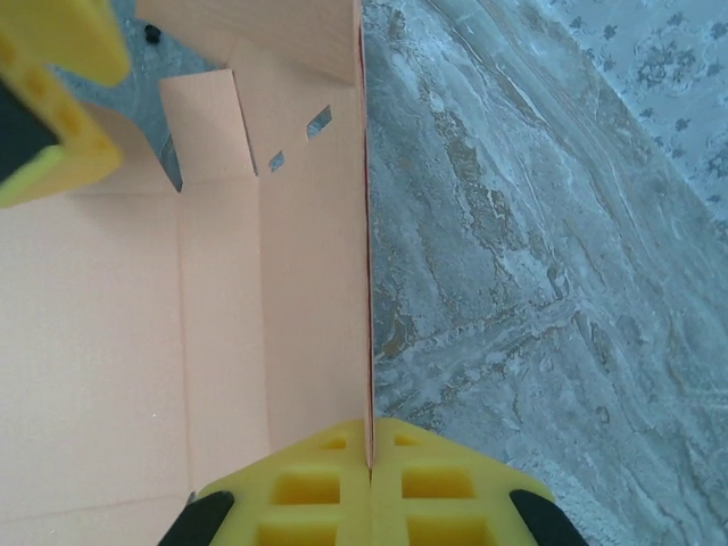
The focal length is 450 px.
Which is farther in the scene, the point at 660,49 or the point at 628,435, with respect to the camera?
the point at 660,49

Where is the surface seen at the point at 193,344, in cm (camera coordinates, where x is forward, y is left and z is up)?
(20.8, 8.0, -3.3)

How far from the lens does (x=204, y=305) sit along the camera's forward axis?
210mm

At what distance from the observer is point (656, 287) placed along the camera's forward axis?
0.388 meters

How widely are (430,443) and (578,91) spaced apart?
0.429m

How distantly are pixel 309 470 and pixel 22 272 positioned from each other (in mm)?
178

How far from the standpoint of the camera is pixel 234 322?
213mm

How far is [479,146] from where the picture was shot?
1.136ft

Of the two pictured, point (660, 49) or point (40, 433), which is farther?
point (660, 49)

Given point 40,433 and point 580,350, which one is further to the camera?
point 580,350

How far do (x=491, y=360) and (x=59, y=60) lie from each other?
0.284m

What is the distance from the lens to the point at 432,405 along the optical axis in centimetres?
28.0

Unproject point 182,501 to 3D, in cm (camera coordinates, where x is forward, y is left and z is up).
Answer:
(20.2, 8.4, -10.4)

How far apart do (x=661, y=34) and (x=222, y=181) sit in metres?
0.424

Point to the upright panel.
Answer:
[313, 228]

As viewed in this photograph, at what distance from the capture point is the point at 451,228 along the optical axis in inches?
12.50

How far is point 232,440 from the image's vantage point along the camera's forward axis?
8.17 inches

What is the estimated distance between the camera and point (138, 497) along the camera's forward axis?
0.195 meters
